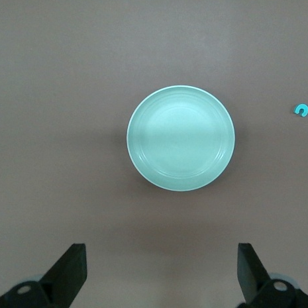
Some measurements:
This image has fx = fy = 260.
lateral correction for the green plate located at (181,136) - 14 mm to the right
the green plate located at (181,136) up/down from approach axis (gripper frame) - 62 mm up
